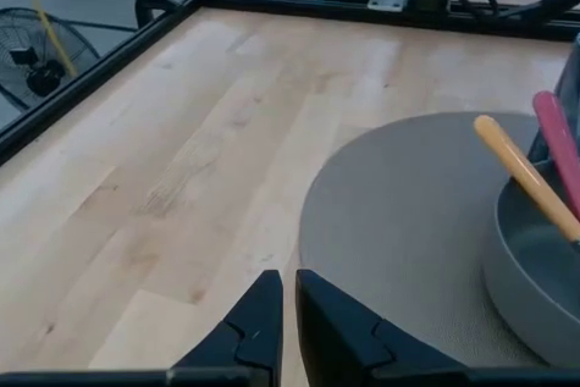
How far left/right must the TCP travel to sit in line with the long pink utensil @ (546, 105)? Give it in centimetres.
19.4 cm to the right
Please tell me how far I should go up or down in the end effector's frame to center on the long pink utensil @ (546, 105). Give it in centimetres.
3.4 cm up
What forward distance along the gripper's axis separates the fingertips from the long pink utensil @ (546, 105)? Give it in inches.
7.2 in
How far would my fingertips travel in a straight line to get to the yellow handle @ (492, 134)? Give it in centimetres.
22.3 cm
